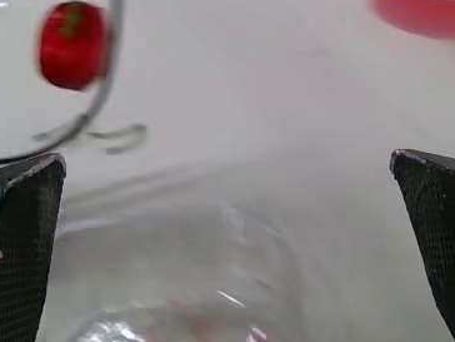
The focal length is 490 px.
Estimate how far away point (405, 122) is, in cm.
41.3
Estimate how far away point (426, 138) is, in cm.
39.5
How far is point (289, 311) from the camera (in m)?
0.290
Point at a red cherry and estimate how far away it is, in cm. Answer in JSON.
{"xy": [74, 43], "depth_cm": 16.4}
